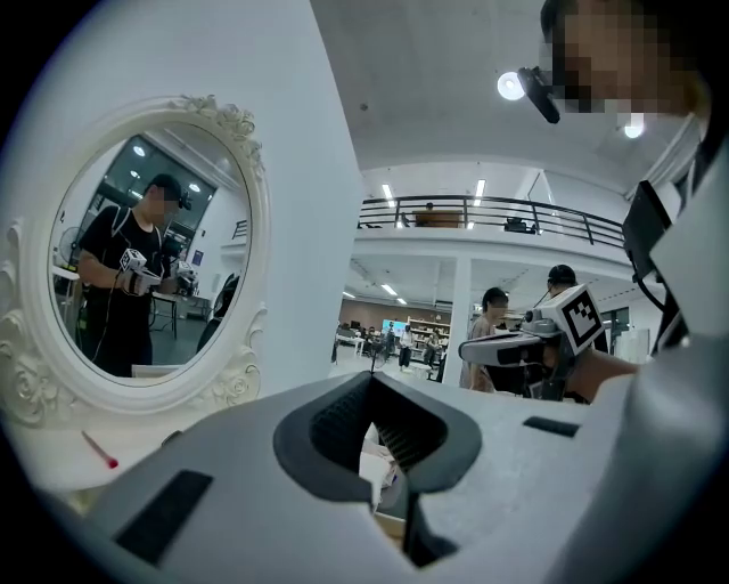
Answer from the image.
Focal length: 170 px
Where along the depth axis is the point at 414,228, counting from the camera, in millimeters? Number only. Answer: 2844
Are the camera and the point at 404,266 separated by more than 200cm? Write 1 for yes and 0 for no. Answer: 1
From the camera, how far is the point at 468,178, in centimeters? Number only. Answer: 391.5
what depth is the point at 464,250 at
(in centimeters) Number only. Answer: 250.7
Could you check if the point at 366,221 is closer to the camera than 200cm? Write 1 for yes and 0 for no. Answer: 0
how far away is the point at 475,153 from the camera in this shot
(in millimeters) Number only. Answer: 2880
